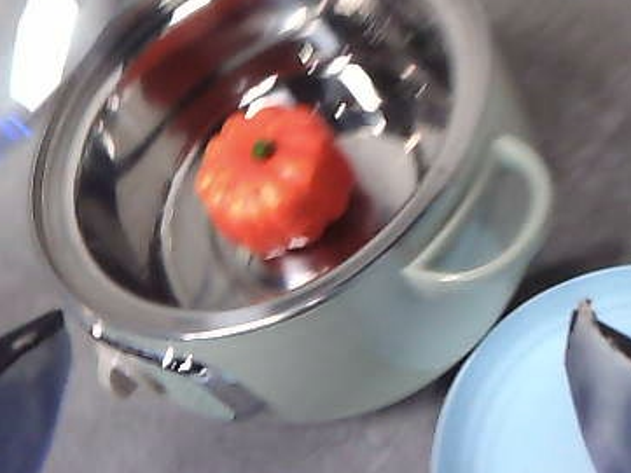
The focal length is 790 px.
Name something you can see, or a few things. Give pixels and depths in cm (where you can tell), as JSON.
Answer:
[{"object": "blue plate", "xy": [516, 444], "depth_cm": 38.0}, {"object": "pumpkin", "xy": [277, 175], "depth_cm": 38.7}, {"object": "steamer", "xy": [324, 269]}]

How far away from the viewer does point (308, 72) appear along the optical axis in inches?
18.51

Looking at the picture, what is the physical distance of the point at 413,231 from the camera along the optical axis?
30.5cm

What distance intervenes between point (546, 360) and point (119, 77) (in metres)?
0.270

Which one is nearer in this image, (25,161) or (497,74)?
(497,74)

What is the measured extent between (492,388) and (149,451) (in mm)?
202

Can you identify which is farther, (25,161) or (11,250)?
(25,161)

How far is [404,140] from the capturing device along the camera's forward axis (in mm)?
463

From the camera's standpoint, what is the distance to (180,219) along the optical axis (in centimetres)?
46.2

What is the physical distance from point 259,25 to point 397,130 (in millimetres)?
102

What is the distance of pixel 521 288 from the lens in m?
0.418

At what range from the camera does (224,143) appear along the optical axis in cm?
40.9

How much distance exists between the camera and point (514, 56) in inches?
19.29

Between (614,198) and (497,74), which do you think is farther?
(614,198)

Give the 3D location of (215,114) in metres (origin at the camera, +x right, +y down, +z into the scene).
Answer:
(-0.061, -0.075, 0.480)

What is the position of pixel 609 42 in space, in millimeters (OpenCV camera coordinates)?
(176, -117, 466)

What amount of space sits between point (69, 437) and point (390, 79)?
11.45 inches

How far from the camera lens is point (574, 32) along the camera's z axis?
480 mm
